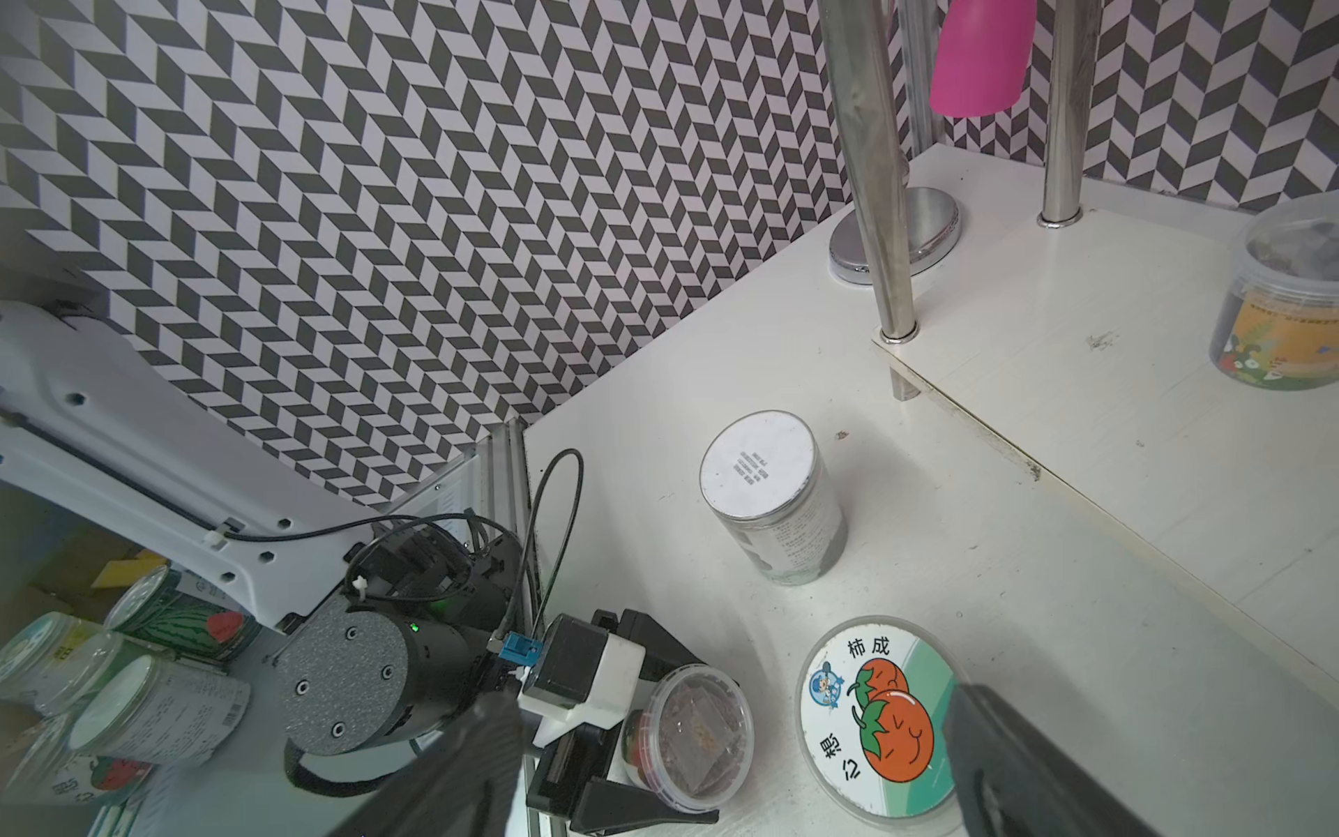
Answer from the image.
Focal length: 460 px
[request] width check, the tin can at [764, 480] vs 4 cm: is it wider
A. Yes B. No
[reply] A. Yes
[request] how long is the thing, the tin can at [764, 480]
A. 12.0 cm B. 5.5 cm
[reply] A. 12.0 cm
